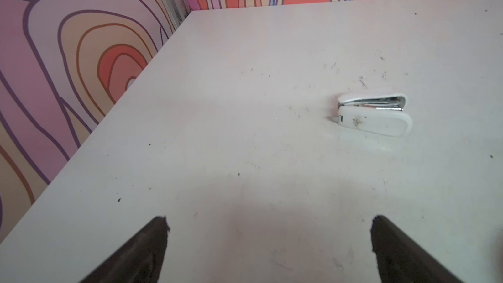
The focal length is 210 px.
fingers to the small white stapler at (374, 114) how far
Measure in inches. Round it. 5 in.
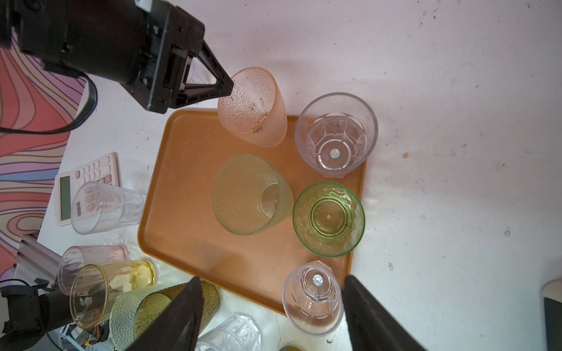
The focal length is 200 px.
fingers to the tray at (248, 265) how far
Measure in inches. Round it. 9 in.
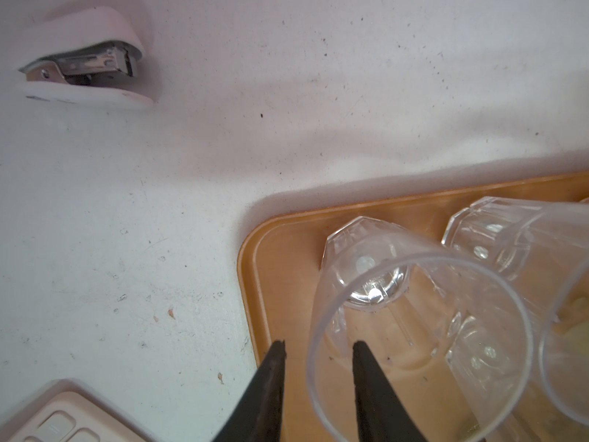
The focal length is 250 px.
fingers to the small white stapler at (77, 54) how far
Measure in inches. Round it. 7 in.
